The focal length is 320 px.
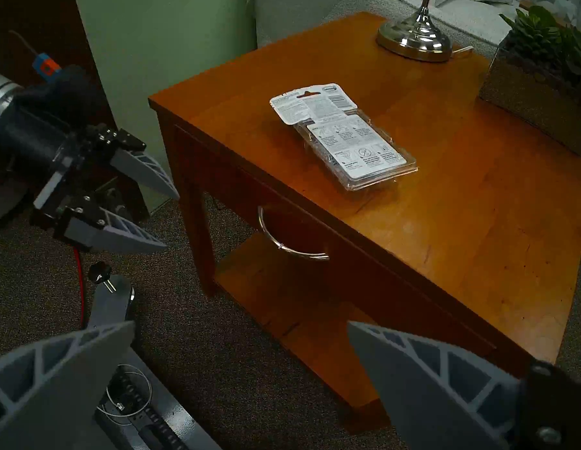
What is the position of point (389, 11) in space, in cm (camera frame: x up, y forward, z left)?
(51.5, 73.6, -24.7)

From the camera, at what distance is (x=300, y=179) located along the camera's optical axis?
0.344m

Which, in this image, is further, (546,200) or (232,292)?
(232,292)

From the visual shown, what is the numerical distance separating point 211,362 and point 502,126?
2.595ft

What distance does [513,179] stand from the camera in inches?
15.08

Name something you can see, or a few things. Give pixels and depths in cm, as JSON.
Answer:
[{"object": "pack", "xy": [341, 135], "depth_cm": 34.9}]

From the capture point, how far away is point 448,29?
0.692m

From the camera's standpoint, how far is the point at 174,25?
0.780 metres

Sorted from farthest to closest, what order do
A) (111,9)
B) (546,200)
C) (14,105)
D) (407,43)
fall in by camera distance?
1. (111,9)
2. (407,43)
3. (546,200)
4. (14,105)

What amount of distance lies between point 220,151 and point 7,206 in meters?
1.096

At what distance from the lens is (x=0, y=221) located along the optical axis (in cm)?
95.6

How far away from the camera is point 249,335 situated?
0.836 m

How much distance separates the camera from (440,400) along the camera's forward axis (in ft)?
0.221

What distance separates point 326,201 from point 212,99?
0.237 metres

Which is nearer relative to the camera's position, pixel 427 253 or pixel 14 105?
pixel 14 105

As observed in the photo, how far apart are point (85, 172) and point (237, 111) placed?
231mm

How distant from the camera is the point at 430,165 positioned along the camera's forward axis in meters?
0.380

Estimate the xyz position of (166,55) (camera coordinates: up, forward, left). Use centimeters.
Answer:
(47.3, 81.1, 33.0)
